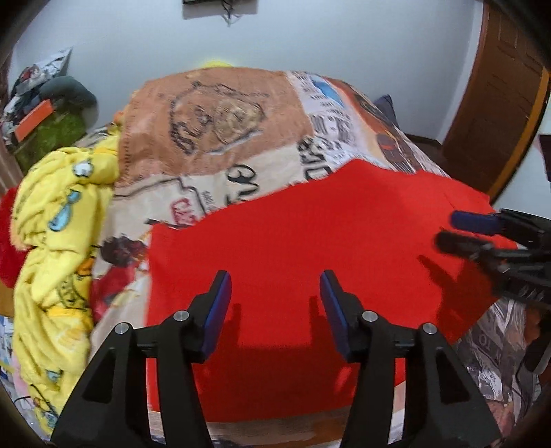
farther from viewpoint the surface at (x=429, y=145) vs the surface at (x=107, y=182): surface at (x=429, y=145)
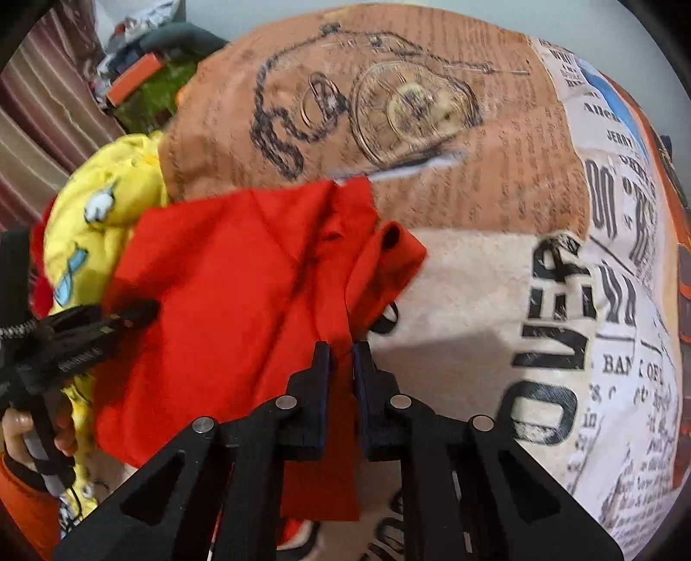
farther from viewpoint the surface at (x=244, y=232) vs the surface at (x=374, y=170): surface at (x=374, y=170)
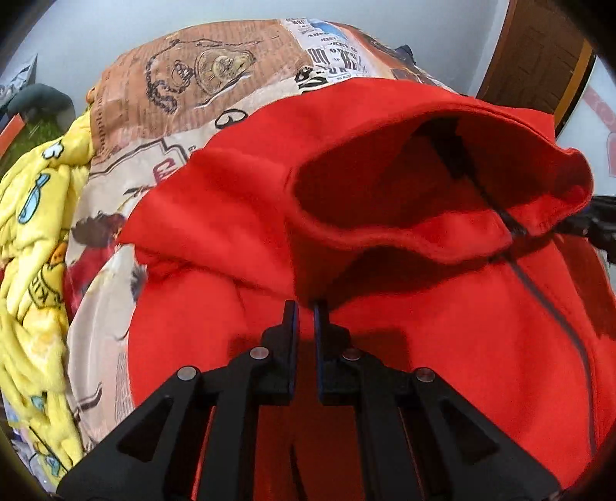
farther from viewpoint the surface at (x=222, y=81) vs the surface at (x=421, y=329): surface at (x=222, y=81)
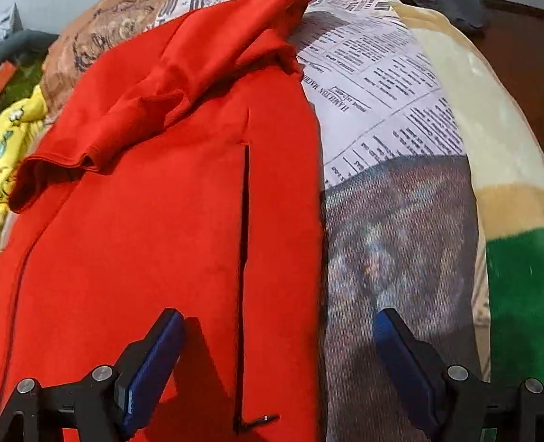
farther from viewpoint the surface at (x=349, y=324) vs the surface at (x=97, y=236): surface at (x=97, y=236)
